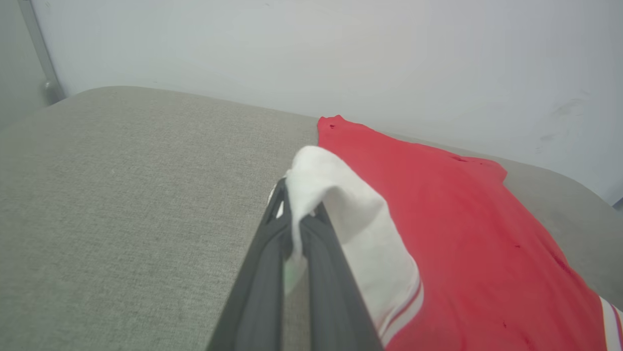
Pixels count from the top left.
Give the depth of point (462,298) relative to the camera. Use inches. 9 inches
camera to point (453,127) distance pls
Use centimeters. 70 centimeters
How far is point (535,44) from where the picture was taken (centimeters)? 56 centimeters
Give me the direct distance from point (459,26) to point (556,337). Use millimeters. 601 millimeters
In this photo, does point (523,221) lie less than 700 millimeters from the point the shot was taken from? yep
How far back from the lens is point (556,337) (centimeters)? 22 centimeters
